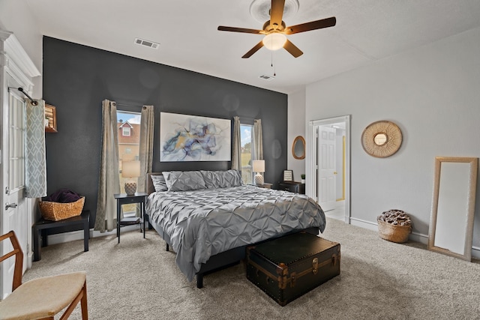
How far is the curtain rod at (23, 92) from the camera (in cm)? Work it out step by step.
Opposite edges: (8, 86), (38, 104)
Actual span ~ 38.1 cm
Span in pixels = sqrt((38 - 8)**2 + (104 - 86)**2) = 35 px
Focal length ~ 230 px
Depth = focal length * actual span / span in pixels = 230 * 38.1 / 35 = 250.4 cm
